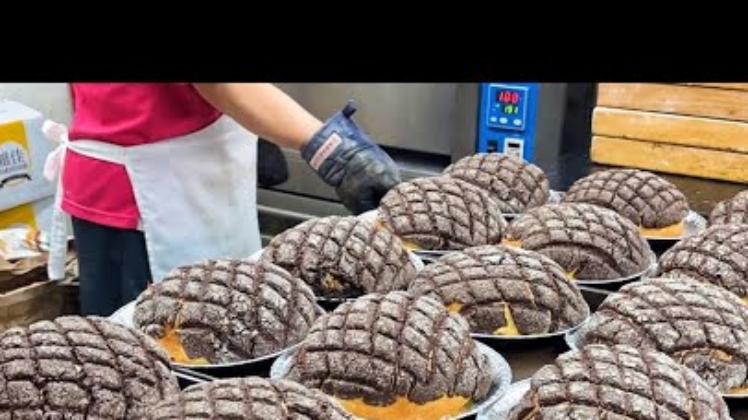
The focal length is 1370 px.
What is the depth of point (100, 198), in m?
2.405
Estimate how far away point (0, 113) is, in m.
3.040
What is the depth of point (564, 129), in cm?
323.3
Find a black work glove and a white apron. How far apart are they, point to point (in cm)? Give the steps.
Black work glove: pixel (350, 163), depth ≈ 237.5 cm
White apron: pixel (175, 194), depth ≈ 239.5 cm
Offset in the image plane ≈ 31.2 cm
Depth offset = 239.5 - 237.5 = 2.0 cm
Distance = √(offset in the image plane² + depth offset²) = √(31.2² + 2.0²) = 31.3 cm
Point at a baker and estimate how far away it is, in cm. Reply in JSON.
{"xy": [185, 175], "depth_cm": 240.0}
